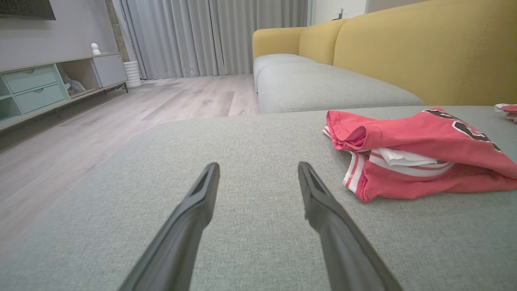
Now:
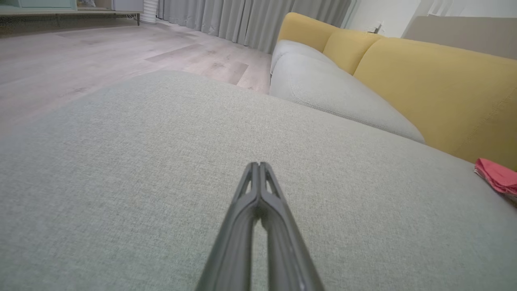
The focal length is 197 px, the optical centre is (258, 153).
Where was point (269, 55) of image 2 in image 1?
[250, 74]
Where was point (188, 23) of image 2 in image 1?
[171, 74]
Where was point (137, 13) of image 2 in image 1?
[123, 83]
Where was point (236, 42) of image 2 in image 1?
[217, 74]
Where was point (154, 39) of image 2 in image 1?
[145, 100]
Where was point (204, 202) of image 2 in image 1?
[202, 239]
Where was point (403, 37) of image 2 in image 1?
[366, 12]
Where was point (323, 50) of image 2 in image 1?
[298, 52]
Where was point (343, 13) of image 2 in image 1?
[304, 12]
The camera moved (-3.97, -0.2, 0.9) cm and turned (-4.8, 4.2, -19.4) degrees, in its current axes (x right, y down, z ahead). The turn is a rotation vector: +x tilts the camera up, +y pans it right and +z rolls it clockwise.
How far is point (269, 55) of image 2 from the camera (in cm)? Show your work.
In image 1: (250, 74)
Lens distortion: small
Without the rotation = (250, 74) rotated by (4.8, -4.2, 19.4) degrees = (266, 54)
Parallax in x = 266 - 269 = -3 px, too small to triangulate
Estimated depth ~ 329.4 cm
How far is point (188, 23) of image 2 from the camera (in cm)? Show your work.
In image 1: (171, 74)
Lens distortion: small
Without the rotation = (171, 74) rotated by (4.8, -4.2, 19.4) degrees = (186, 22)
Parallax in x = 186 - 188 = -2 px, too small to triangulate
Estimated depth ~ 326.3 cm
